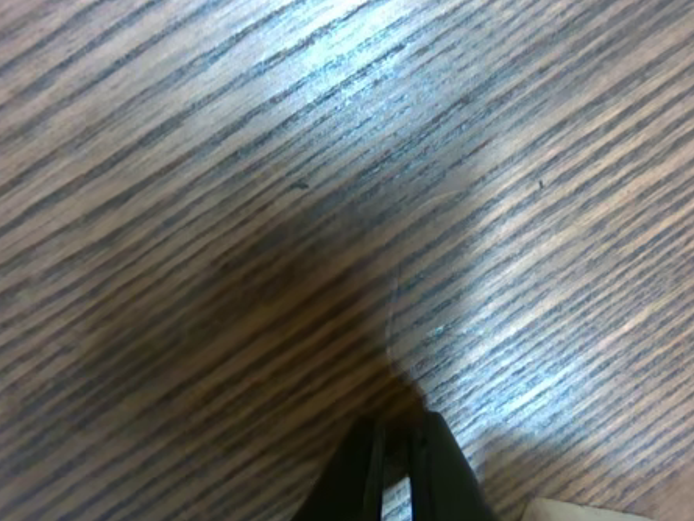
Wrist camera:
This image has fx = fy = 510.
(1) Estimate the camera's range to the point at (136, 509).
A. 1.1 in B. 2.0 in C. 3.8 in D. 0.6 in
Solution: C
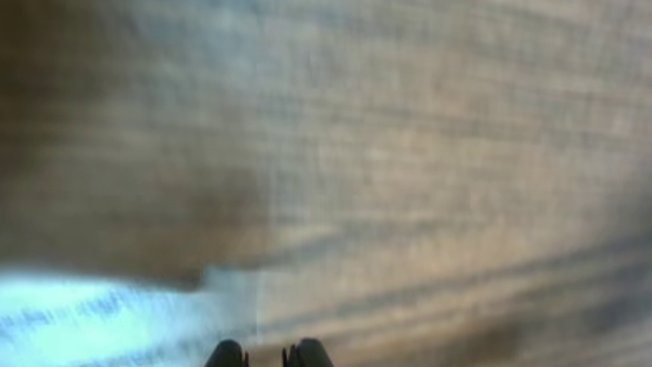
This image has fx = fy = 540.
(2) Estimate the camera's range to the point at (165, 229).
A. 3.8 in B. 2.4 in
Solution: A
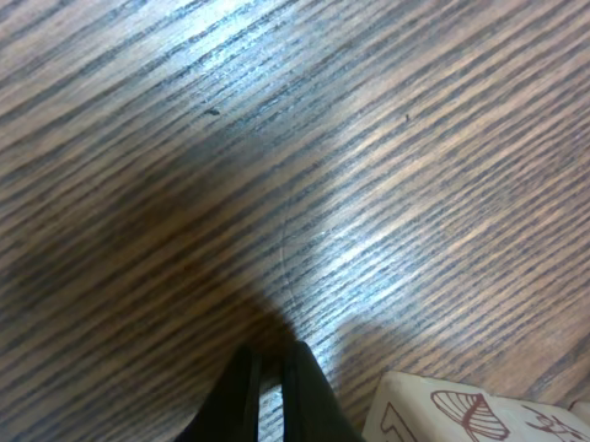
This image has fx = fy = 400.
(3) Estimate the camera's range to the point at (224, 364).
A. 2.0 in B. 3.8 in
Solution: B
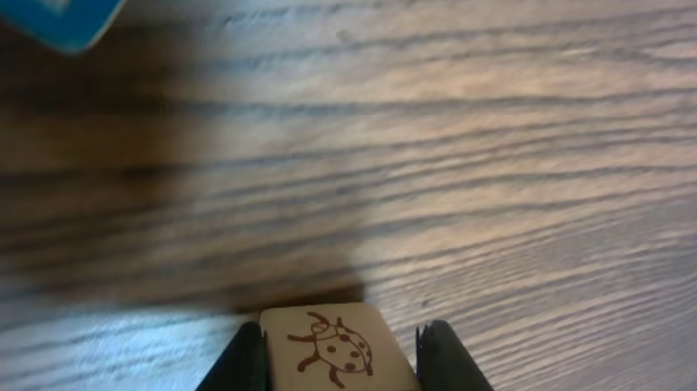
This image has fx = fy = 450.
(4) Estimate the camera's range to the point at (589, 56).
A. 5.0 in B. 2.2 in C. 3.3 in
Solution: A
